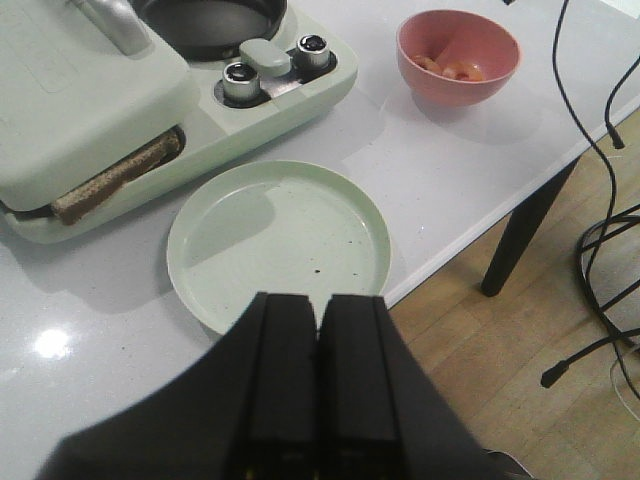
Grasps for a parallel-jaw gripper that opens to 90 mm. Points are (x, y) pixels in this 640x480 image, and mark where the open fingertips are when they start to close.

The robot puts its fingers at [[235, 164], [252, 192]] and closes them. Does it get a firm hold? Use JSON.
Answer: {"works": true}

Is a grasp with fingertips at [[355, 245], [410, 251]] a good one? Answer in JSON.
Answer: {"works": true}

